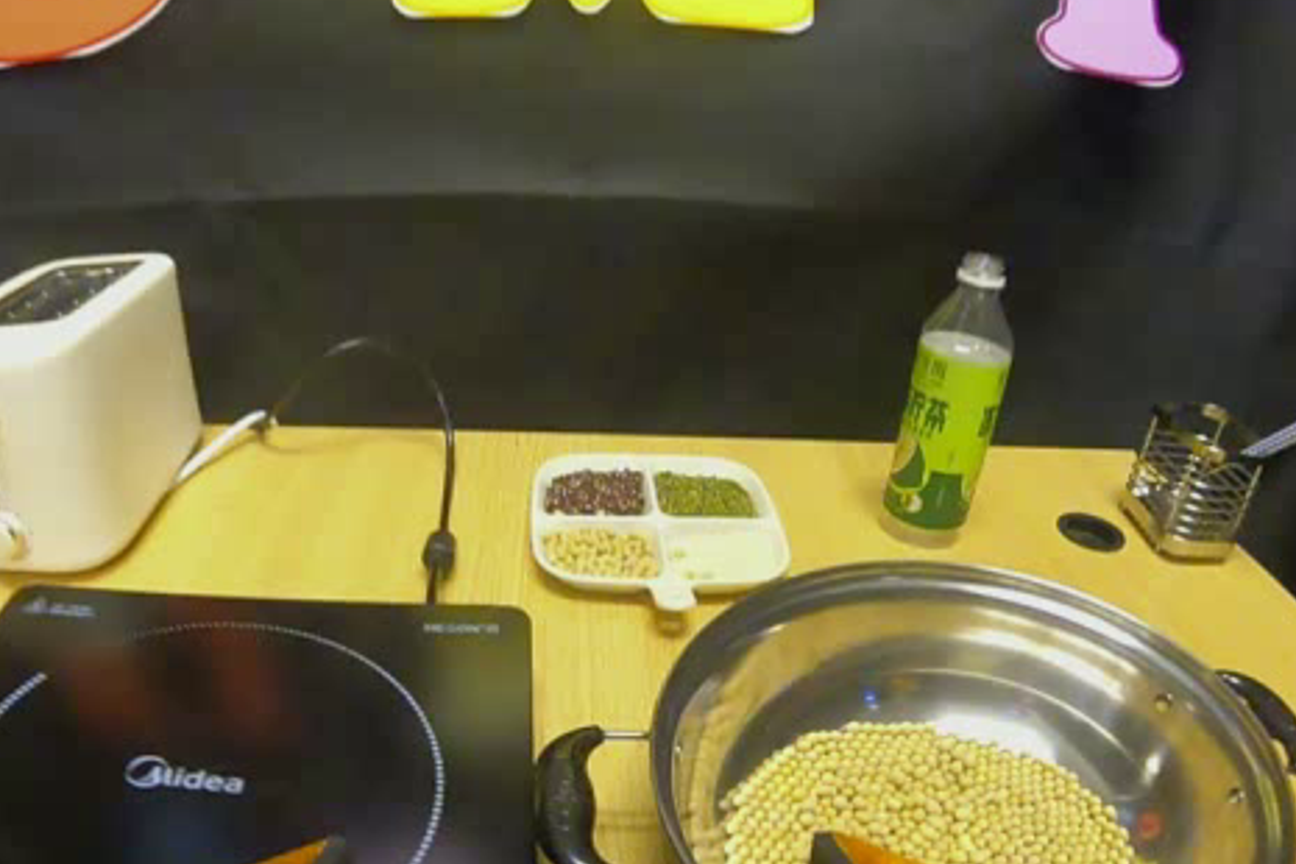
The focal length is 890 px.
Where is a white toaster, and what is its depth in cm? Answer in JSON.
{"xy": [48, 374], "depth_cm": 39.6}
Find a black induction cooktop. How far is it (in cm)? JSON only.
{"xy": [160, 737], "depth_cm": 29.8}
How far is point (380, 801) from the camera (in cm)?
28.5
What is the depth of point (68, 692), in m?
0.312
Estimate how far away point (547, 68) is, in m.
0.604
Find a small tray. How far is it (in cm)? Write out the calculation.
Location: (717, 556)
Opposite edges: (532, 527), (785, 538)
Apparent size = √((785 − 532)² + (538 − 527)²) = 253 px
Real size ≈ 15.2 cm
Distance from the camera = focal length × real size / apparent size = 890 × 15.2 / 253 = 53.5 cm
